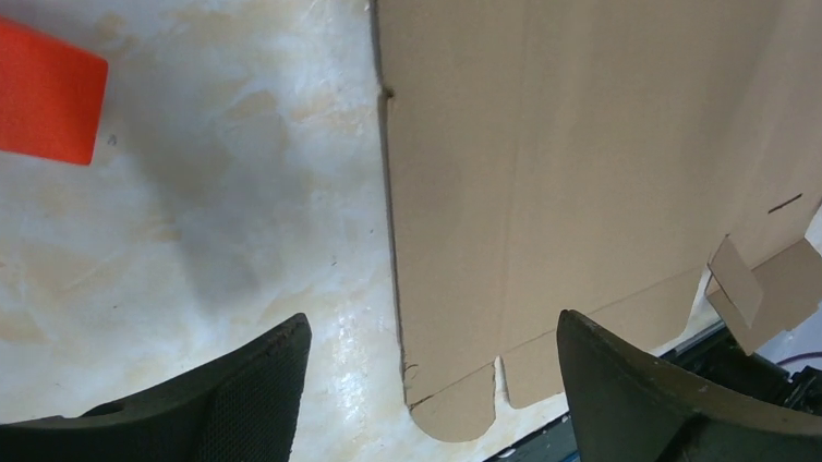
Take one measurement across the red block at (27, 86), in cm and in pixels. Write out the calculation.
Real size ~ 2.4 cm
Edges: (16, 151), (38, 32)
Apparent size = sqrt((38 - 16)**2 + (151 - 32)**2) = 121 px
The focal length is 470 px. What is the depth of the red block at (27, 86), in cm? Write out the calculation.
Distance from the camera = focal length * real size / apparent size = 470 * 2.4 / 121 = 9.3 cm
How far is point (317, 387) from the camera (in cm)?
19.9
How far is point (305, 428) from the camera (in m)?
0.207
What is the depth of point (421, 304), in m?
0.212
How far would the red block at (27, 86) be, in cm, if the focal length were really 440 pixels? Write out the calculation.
Distance from the camera = focal length * real size / apparent size = 440 * 2.4 / 121 = 8.7 cm
